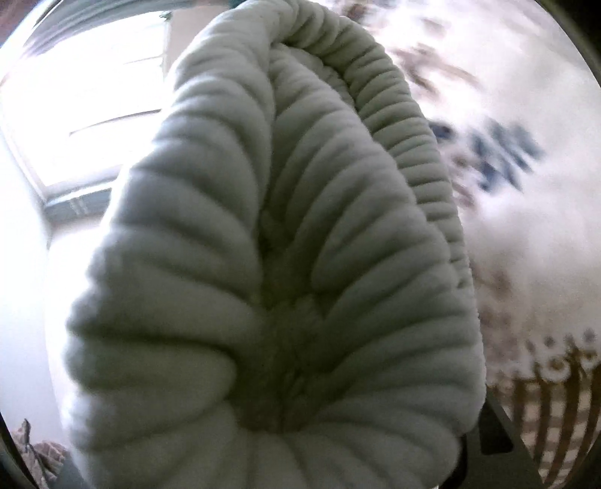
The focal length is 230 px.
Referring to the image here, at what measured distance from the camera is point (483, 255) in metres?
0.151

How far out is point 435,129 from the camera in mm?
169

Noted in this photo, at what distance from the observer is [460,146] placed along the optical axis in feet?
0.492

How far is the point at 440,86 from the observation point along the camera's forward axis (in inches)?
5.64

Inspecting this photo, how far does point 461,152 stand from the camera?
15.1 cm

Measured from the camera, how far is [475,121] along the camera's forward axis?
0.127 m

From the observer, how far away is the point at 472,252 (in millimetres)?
162

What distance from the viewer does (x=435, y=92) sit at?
0.152 m
